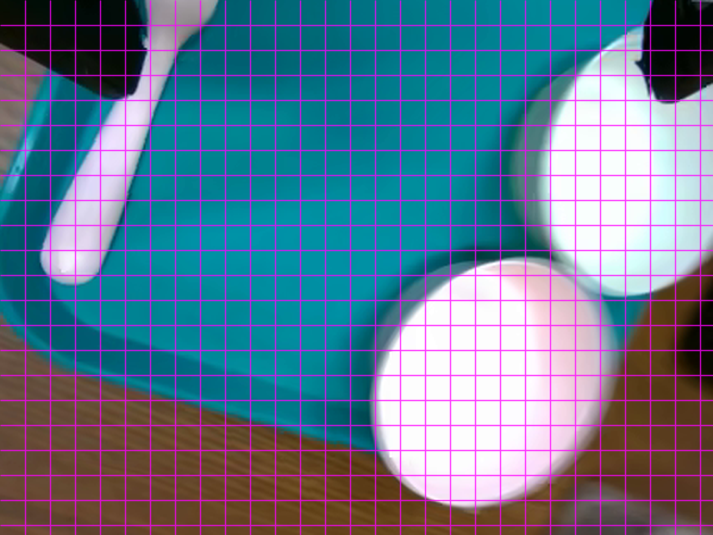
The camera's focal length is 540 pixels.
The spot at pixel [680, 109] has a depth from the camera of 24.9 centimetres.
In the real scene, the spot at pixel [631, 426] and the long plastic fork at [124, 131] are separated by 33.8 centimetres, point to point.
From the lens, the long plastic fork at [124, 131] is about 21.3 centimetres away.
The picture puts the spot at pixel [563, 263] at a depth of 23.7 centimetres.
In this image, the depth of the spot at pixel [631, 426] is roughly 33.9 centimetres.
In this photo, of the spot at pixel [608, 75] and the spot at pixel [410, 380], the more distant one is the spot at pixel [410, 380].
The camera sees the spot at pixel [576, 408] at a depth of 25.7 centimetres.
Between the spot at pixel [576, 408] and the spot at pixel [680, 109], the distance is 15.5 centimetres.
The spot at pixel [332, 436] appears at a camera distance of 26.0 centimetres.
